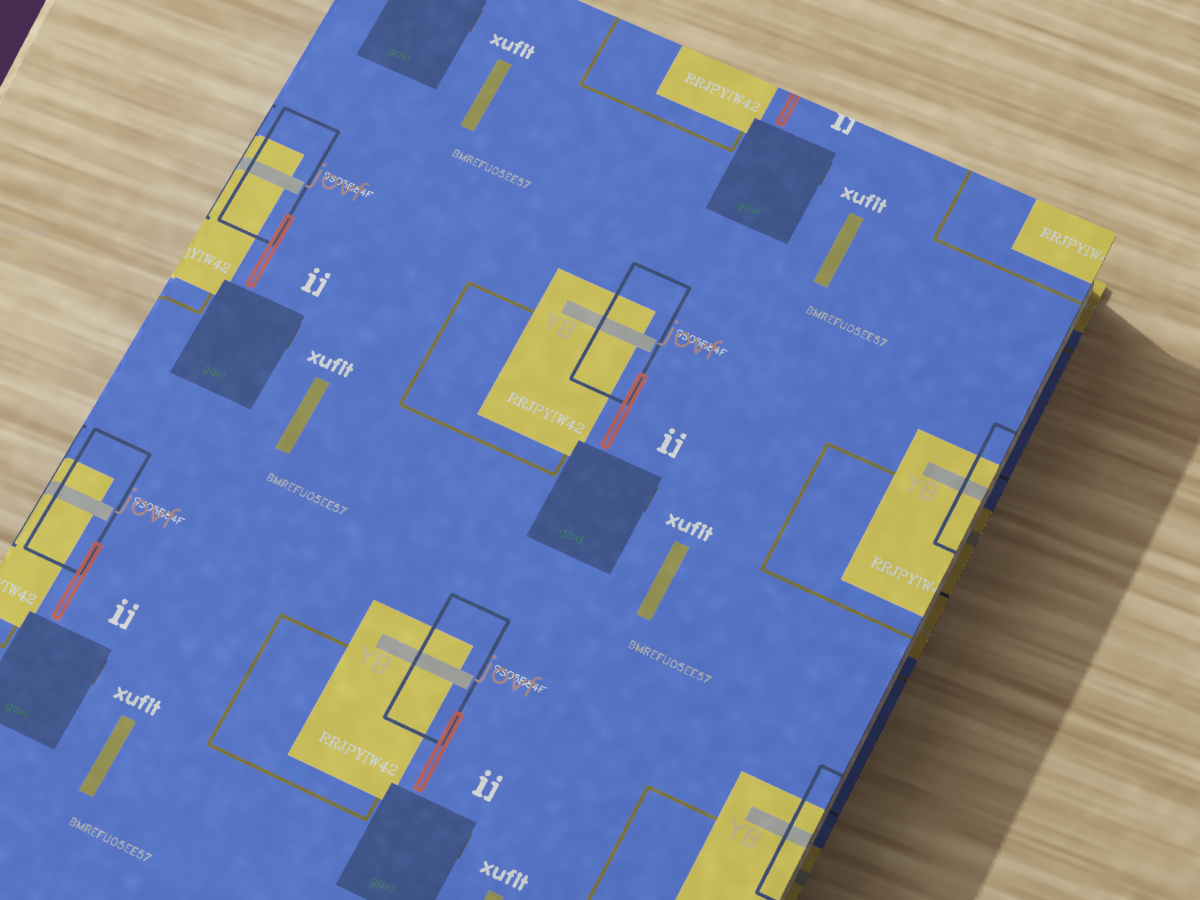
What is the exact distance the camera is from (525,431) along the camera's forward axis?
69.2 cm

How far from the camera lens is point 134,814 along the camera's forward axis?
0.669 meters

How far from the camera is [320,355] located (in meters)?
0.697

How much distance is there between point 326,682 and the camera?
2.220 feet

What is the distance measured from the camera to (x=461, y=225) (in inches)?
27.78

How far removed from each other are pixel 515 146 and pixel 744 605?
0.084m

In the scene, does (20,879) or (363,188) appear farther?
(363,188)

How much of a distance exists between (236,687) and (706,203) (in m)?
0.105

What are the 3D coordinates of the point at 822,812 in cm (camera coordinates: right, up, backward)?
(3.2, -5.3, -66.7)

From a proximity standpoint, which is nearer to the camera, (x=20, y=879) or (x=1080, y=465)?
(x=20, y=879)

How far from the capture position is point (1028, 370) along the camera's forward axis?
694 millimetres

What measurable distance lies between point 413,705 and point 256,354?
0.062m

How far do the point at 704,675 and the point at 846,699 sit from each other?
0.83 inches

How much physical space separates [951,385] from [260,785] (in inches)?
4.73

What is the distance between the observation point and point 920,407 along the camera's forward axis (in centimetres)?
69.2

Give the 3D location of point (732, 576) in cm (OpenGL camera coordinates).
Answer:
(2.0, -1.9, -68.2)

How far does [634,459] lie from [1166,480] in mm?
84

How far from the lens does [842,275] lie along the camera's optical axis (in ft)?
2.301

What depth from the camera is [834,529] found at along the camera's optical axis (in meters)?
0.685

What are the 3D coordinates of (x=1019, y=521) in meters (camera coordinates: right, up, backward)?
(0.064, -0.011, -0.705)
